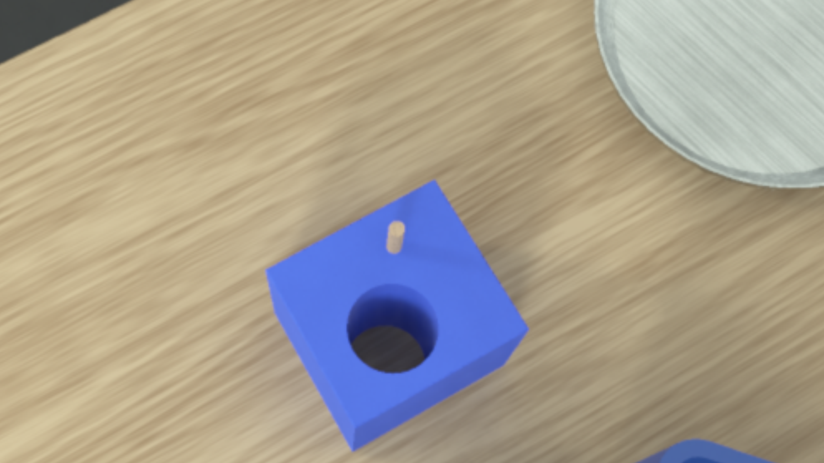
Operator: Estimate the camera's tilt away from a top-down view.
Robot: 19°
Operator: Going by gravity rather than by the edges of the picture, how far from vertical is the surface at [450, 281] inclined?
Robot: 90°
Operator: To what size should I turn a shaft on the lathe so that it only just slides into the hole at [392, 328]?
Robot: 2.8 cm
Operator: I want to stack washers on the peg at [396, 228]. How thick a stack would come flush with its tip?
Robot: 1.7 cm
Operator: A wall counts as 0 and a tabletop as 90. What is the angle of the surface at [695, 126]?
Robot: 90°
